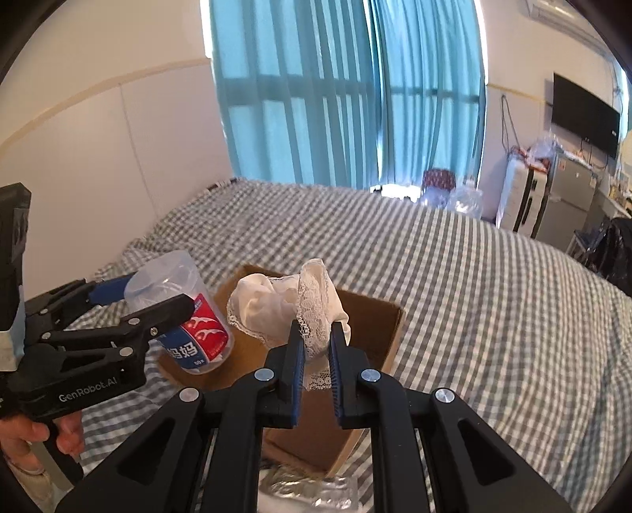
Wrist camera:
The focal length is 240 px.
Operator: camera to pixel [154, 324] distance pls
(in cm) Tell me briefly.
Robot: Close to 11.1 centimeters.
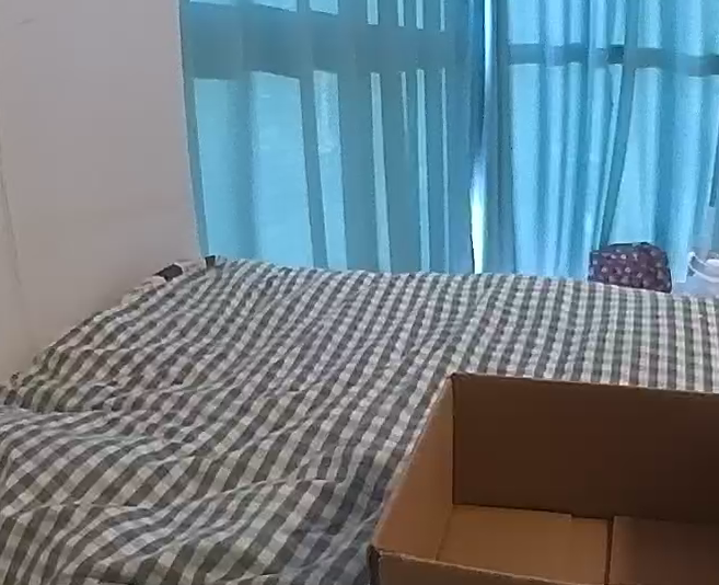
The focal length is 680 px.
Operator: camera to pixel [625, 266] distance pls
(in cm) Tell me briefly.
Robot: Close to 219.3 centimeters.
